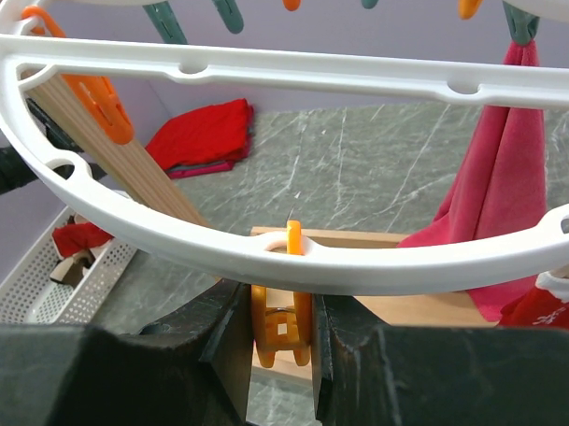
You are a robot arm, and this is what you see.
How long would a straight line from the small orange plastic peg near (282, 337) to the spot at pixel (389, 35) be?
A) 76 centimetres
B) 119 centimetres
A)
The small orange plastic peg near (282, 337) — depth?
A) 25 centimetres
B) 5 centimetres
C) 12 centimetres
C)
What distance separates the spot at pixel (504, 89) from the camera?
A) 13 centimetres
B) 3 centimetres
C) 9 centimetres
D) 5 centimetres
A)
Estimate how far from the lens the spot at pixel (361, 132) is.
A) 20 centimetres
B) 82 centimetres
C) 41 centimetres
D) 166 centimetres
B)
Looking at this photo, is the spot at pixel (48, 338) or the spot at pixel (422, 126) farther from where the picture was taken?
A) the spot at pixel (48, 338)
B) the spot at pixel (422, 126)
B)
Of the spot at pixel (342, 145) and the spot at pixel (561, 124), which sits deeper in the scene?
A) the spot at pixel (561, 124)
B) the spot at pixel (342, 145)
B)
